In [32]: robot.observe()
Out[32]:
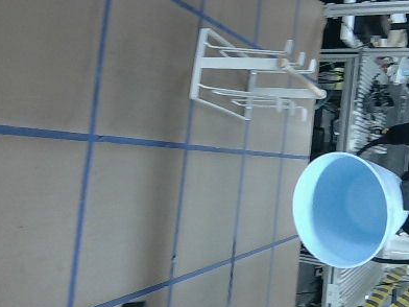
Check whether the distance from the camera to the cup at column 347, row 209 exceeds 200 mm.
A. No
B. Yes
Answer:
B. Yes
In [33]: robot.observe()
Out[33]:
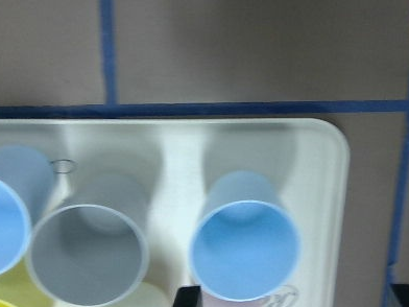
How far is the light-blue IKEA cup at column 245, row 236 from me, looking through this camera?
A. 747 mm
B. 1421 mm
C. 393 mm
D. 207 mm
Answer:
C. 393 mm
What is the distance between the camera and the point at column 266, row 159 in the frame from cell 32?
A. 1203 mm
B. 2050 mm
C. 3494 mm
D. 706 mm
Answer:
A. 1203 mm
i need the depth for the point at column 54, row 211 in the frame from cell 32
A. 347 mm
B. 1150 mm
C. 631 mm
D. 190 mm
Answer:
C. 631 mm
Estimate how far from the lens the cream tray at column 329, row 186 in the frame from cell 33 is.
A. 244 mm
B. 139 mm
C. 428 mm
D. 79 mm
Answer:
C. 428 mm
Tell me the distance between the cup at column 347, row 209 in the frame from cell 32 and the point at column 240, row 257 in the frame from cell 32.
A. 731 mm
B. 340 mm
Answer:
A. 731 mm
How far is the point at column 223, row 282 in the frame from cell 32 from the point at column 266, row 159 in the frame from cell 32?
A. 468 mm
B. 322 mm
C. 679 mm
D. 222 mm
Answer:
B. 322 mm
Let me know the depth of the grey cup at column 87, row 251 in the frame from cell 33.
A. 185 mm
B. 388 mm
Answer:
B. 388 mm
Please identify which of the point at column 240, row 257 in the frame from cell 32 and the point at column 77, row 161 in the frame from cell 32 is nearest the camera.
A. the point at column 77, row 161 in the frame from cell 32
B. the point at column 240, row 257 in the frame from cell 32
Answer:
A. the point at column 77, row 161 in the frame from cell 32
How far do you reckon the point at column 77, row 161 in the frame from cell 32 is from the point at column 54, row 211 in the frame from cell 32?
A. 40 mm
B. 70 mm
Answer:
B. 70 mm
